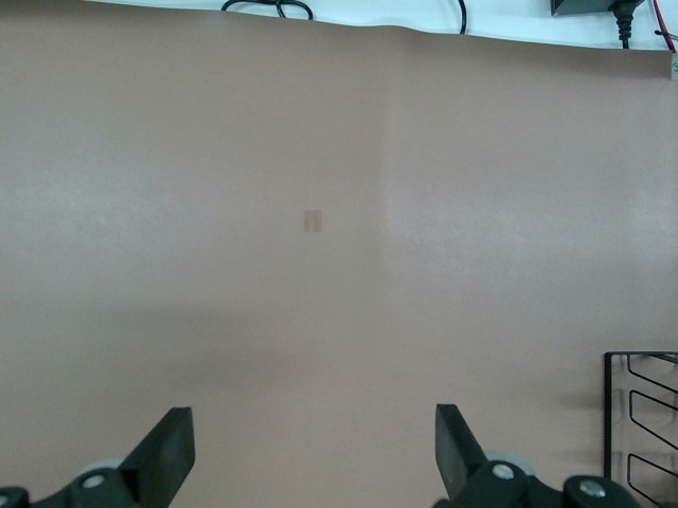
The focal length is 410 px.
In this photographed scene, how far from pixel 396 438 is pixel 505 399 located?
0.163 metres

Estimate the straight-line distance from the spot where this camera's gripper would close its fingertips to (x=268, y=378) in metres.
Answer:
0.431

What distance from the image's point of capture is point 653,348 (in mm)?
574

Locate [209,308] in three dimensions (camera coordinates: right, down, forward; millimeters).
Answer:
(-186, 70, 574)

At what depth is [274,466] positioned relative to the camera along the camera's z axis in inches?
22.43

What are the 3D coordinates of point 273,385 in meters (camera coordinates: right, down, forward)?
(-0.096, 0.178, 0.572)

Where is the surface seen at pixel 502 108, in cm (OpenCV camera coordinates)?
(22.8, -21.3, 57.9)

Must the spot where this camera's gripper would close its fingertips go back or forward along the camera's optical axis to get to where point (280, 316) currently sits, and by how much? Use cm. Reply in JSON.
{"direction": "forward", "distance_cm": 41.0}

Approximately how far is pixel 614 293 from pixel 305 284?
0.437 meters

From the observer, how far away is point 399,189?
577 millimetres

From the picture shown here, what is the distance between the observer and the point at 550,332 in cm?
57.5

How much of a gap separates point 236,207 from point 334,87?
21.9 cm

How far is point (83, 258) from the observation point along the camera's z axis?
57.4 centimetres

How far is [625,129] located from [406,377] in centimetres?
47.0

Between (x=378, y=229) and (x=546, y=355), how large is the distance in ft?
0.967

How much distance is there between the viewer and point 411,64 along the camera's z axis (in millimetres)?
580

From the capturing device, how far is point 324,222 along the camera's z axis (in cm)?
57.6

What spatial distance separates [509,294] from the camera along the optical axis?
1.888ft

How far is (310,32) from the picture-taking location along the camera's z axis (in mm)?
580

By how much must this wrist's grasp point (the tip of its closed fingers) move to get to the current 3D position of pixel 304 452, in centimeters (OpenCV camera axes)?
(-4.2, 20.9, 40.6)

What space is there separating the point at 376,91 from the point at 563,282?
14.83 inches

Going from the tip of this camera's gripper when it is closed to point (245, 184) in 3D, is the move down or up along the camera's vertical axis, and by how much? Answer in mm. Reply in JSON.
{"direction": "up", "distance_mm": 166}
